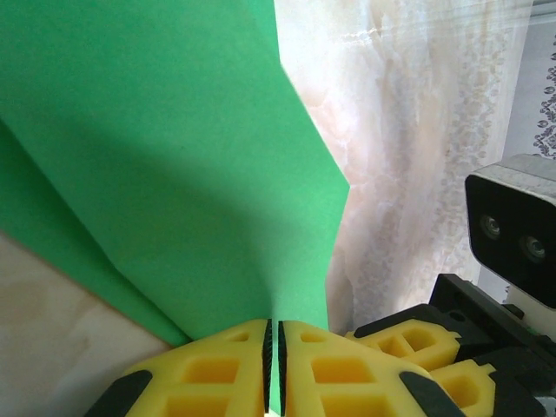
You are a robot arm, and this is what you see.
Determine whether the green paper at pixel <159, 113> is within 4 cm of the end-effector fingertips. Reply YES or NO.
NO
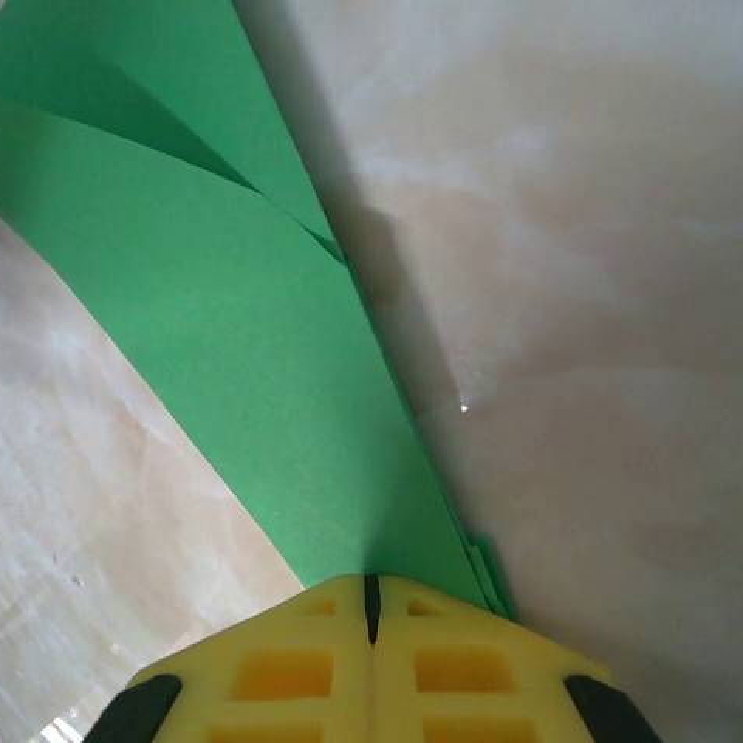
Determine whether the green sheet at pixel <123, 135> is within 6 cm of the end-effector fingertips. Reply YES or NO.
NO
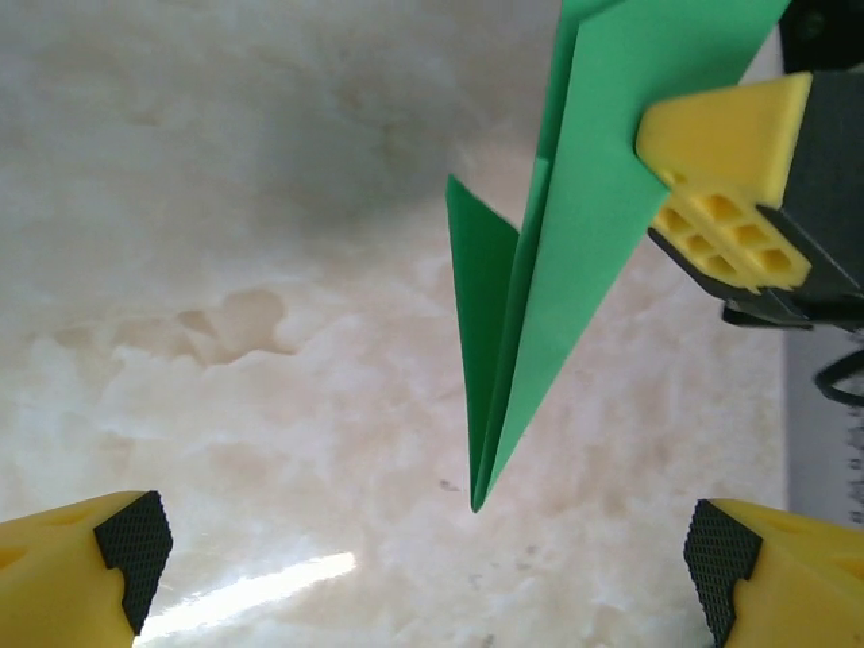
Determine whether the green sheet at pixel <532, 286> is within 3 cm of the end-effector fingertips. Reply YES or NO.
NO
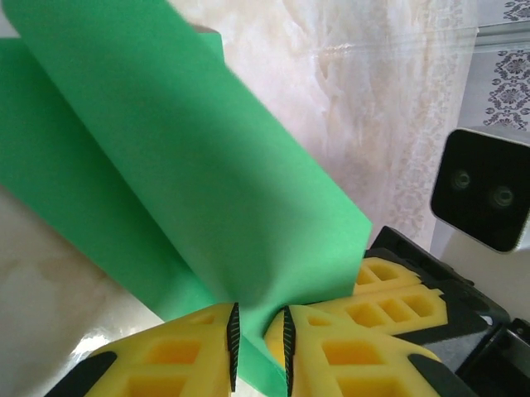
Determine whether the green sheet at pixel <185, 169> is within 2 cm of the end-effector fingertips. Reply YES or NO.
NO
